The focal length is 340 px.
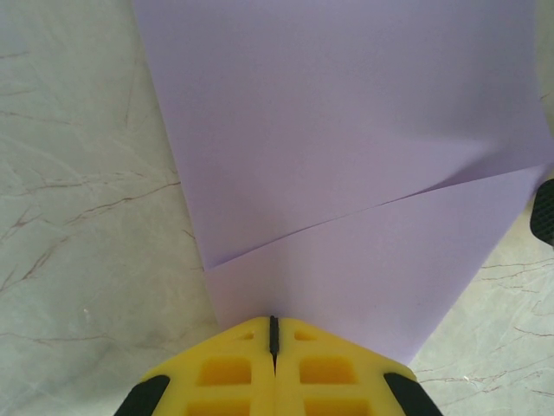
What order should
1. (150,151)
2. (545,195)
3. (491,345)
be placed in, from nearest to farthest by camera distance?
1. (150,151)
2. (545,195)
3. (491,345)

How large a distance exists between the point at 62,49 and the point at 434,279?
0.365ft

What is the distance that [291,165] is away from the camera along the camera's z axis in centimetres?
8.3

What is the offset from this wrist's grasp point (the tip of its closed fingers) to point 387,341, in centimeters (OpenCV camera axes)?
(3.5, 0.6, 1.2)

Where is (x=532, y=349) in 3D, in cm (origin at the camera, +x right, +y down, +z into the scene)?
(9.6, 5.2, 12.3)

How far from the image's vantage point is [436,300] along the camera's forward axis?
0.346 feet

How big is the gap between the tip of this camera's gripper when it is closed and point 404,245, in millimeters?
45

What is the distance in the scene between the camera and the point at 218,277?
87 millimetres

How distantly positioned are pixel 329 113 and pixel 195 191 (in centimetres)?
3.7

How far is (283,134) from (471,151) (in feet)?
0.18

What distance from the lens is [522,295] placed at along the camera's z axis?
0.12 m

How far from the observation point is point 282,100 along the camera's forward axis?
7.9 centimetres

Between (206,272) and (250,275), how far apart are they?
11mm

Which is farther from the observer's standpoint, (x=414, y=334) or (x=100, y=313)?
(x=414, y=334)

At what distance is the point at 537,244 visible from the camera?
0.362ft

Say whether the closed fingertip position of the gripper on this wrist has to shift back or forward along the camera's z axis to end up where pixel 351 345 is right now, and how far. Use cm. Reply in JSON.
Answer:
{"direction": "back", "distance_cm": 2.0}

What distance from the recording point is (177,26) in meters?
0.07

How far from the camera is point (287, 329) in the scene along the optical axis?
82mm

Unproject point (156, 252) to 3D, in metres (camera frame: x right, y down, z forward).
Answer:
(-0.028, 0.010, 0.081)

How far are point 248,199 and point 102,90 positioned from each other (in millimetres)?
39

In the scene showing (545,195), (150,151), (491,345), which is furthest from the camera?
(491,345)

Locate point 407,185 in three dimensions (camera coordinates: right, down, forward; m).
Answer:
(0.037, -0.007, 0.093)

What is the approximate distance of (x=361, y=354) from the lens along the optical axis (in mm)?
69

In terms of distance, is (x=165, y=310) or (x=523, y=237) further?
(x=523, y=237)

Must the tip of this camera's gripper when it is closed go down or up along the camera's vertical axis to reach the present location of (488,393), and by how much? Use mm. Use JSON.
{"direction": "down", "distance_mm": 33}

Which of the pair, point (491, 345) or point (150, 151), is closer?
point (150, 151)
